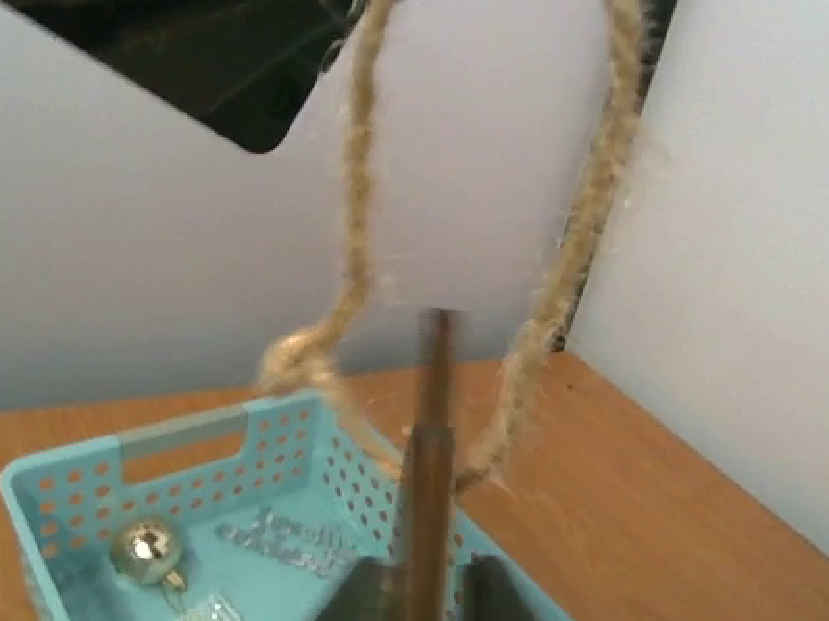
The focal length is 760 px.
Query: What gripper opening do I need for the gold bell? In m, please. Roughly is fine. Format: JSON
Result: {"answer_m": 0.04}
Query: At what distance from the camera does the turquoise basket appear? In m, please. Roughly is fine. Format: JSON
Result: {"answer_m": 0.52}
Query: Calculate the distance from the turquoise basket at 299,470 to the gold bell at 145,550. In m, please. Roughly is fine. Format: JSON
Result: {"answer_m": 0.12}
